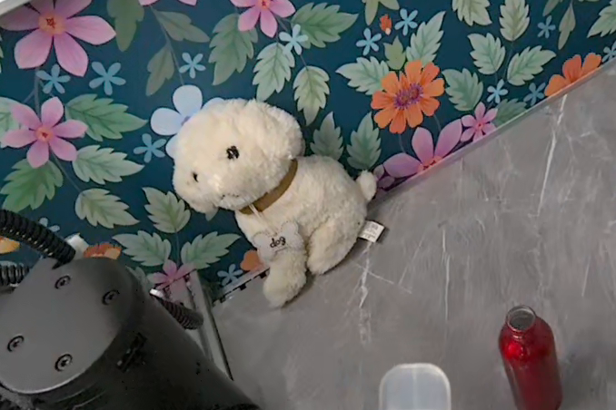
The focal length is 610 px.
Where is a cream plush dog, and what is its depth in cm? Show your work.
Position in the image: (246, 170)
Edges: (207, 105), (340, 260)
Size in pixels = √((340 − 207)² + (260 − 105)²) = 204 px
Physical size ≈ 22.4 cm
Distance from the camera = focal length × physical size / size in pixels = 610 × 22.4 / 204 = 67.0 cm
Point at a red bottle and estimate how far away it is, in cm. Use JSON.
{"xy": [525, 339], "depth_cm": 50.0}
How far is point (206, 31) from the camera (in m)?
0.641
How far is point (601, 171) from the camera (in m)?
0.734
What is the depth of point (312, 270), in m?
0.749
